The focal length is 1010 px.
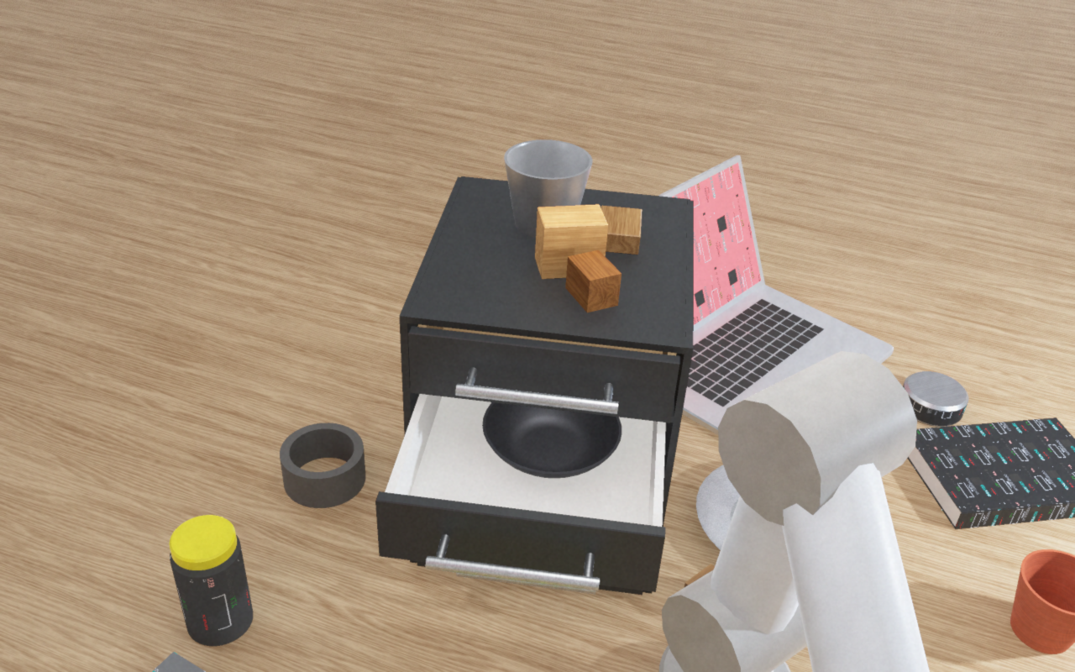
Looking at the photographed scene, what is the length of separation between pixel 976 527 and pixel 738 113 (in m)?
1.212

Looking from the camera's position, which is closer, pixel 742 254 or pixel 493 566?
pixel 493 566

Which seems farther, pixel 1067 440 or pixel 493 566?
pixel 1067 440

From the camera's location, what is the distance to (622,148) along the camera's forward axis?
2.019 m

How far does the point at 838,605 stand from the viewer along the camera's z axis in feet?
2.292

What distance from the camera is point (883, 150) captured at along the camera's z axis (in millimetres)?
2065

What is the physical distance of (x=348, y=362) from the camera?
1415mm

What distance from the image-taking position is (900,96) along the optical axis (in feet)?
7.576

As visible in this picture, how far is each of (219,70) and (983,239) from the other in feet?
5.339

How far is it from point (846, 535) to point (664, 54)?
193.9 centimetres

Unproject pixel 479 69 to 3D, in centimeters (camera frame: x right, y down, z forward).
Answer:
(-13.3, -61.6, 232.6)

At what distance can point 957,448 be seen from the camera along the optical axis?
1.284m

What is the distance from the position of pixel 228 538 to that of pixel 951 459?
873mm

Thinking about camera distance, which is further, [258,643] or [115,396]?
[115,396]

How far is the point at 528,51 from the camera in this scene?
243.2 cm

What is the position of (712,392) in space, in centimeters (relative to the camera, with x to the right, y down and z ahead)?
(24.0, 7.8, 137.6)

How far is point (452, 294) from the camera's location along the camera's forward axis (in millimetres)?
963
